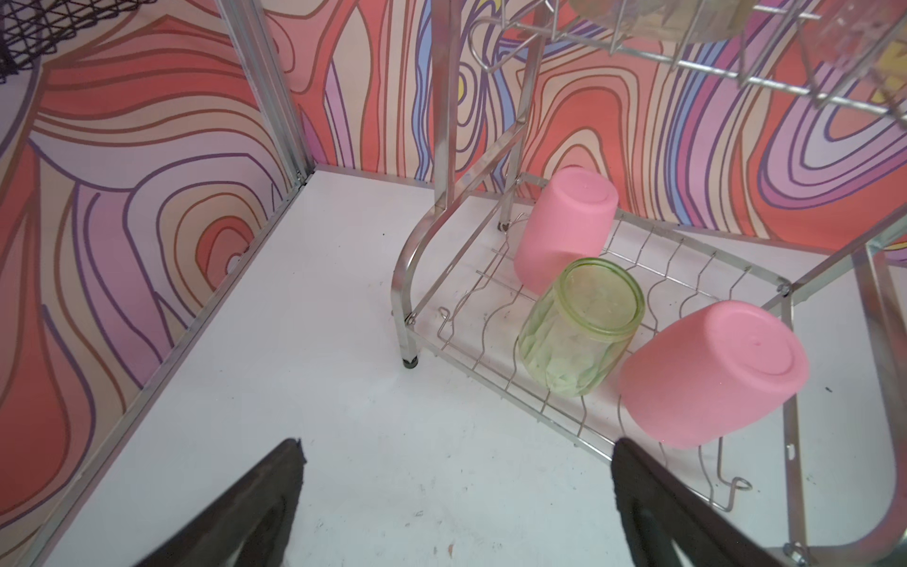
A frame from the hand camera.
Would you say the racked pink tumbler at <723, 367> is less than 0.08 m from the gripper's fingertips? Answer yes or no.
no

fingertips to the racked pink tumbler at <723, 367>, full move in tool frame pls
right: 0.158 m / down: 0.039 m / forward: 0.081 m

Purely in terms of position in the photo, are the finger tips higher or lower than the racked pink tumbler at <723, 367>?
lower

